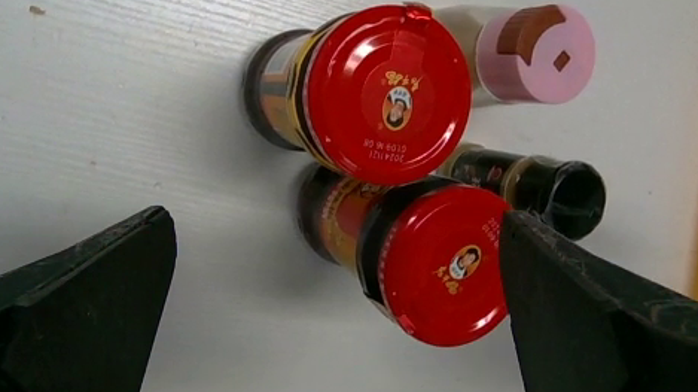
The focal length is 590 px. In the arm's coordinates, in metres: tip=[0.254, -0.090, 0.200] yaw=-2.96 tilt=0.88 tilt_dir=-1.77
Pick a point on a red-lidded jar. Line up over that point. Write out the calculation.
Red-lidded jar: pixel (368, 91)
Going straight down, the gripper lands at: (208, 158)
Offset right in the picture ~ 0.034 m
Offset up in the picture ~ 0.033 m
Picture right, in the arm's axes = (cos(yaw), sin(yaw)) = (cos(-2.96), sin(-2.96)) = (-0.984, -0.181)
Picture up, in the arm's axes = (-sin(yaw), cos(yaw)) = (0.181, -0.984)
Move = offset right * picture right + offset up * picture up = 0.034 * (-0.984, -0.181) + 0.033 * (0.181, -0.984) = (-0.027, -0.039) m
New position = tip + move = (0.254, -0.090) + (-0.027, -0.039) = (0.227, -0.129) m
Length of the move = sqrt((-0.027)**2 + (-0.039)**2) = 0.047 m
Already lined up (within 0.02 m)? 0.047 >= 0.02, so no
